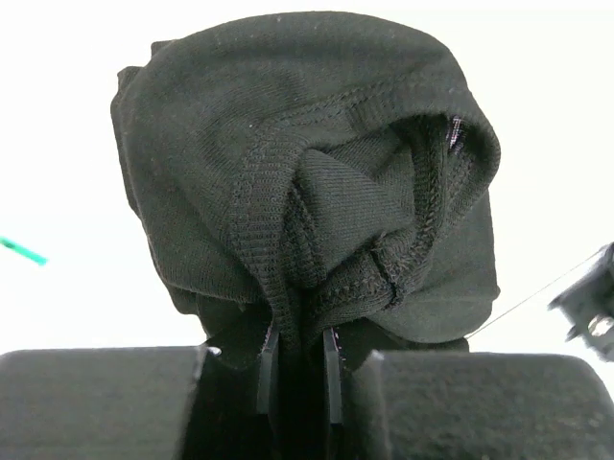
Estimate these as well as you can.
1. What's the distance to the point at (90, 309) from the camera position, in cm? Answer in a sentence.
In this image, the depth of the point at (90, 309) is roughly 33.2 cm.
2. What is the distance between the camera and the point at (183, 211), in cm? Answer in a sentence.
From the viewpoint of this photo, the point at (183, 211) is 10.0 cm away.
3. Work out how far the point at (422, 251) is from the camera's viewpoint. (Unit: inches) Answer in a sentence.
The distance from the camera to the point at (422, 251) is 3.9 in.
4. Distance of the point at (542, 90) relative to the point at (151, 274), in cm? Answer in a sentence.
As the crow flies, the point at (151, 274) to the point at (542, 90) is 41.8 cm.
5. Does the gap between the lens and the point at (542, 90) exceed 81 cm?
No.
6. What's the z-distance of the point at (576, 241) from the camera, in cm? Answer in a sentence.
In camera coordinates, the point at (576, 241) has a depth of 34.7 cm.
